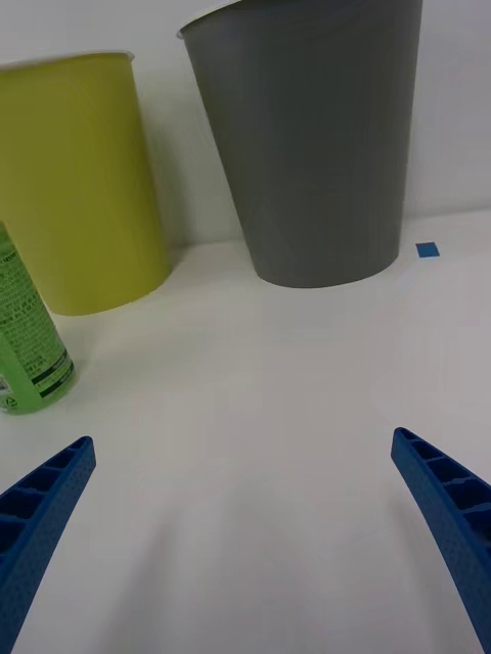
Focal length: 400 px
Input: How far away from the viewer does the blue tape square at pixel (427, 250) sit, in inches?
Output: The blue tape square at pixel (427, 250) lies at roughly 16.2 in from the camera.
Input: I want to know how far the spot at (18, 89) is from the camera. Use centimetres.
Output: From the viewpoint of this photo, the spot at (18, 89) is 32.2 cm away.
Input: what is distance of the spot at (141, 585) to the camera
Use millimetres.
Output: The distance between the lens and the spot at (141, 585) is 176 mm.
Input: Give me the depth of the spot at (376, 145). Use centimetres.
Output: The spot at (376, 145) sits 32.1 cm from the camera.
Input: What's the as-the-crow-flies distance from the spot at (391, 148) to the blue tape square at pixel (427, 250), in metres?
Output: The direct distance between the spot at (391, 148) and the blue tape square at pixel (427, 250) works out to 0.126 m.
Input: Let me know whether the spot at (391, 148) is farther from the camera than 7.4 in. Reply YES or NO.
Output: YES.
